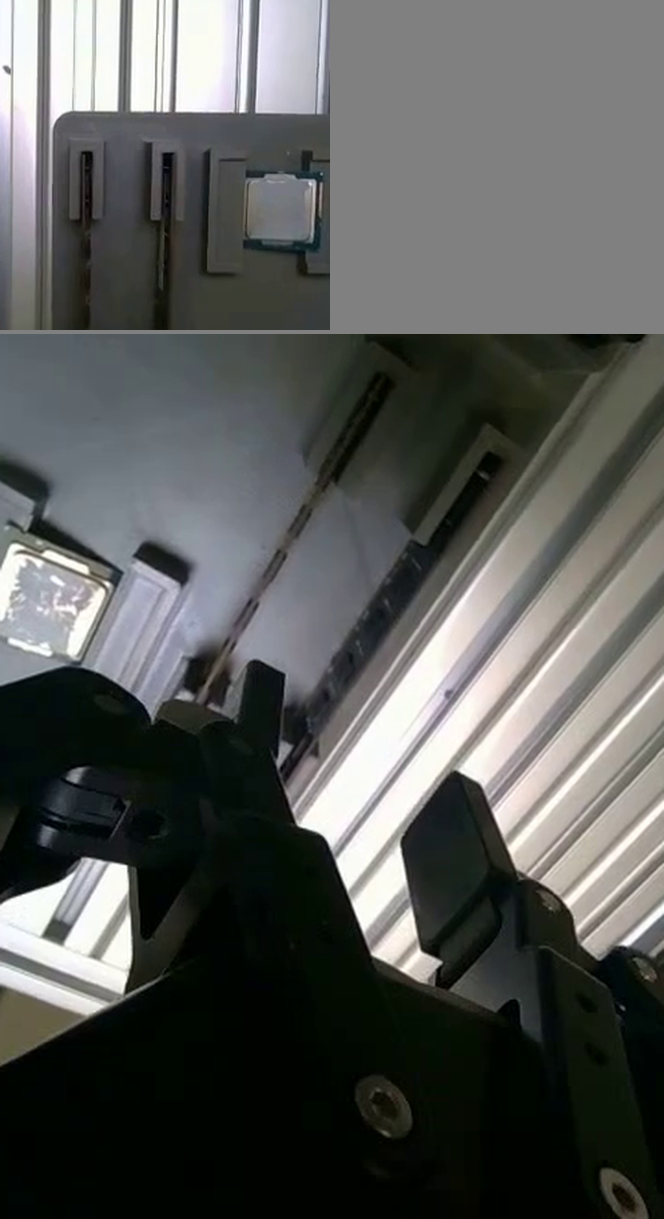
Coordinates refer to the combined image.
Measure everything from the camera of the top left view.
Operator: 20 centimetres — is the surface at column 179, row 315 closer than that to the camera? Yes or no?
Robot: No
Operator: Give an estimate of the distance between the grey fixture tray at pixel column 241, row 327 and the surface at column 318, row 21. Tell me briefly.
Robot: approx 15.2 centimetres
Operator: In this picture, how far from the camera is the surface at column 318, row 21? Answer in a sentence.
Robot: Its depth is about 27.3 centimetres.
